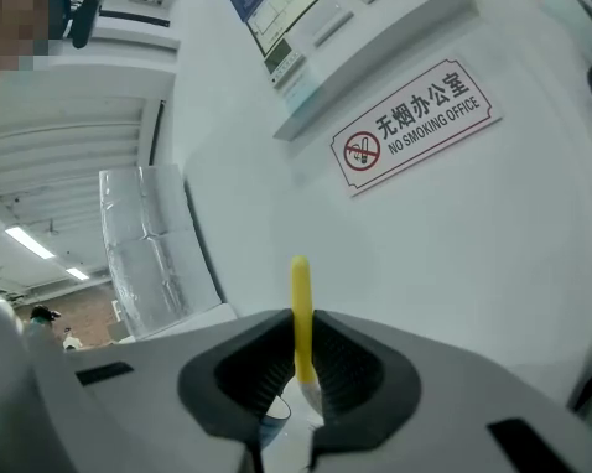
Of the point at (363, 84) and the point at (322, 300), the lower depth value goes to the point at (363, 84).
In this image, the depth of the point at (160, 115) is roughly 1.149 m.
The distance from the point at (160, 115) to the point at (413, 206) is 1.808 m.
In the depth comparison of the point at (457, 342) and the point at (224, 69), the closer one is the point at (457, 342).
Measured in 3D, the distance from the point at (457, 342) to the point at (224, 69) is 0.947 m.
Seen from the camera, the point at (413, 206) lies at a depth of 0.244 m.
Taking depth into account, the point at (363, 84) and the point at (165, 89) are 1.404 m apart.
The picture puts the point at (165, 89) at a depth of 0.905 m.
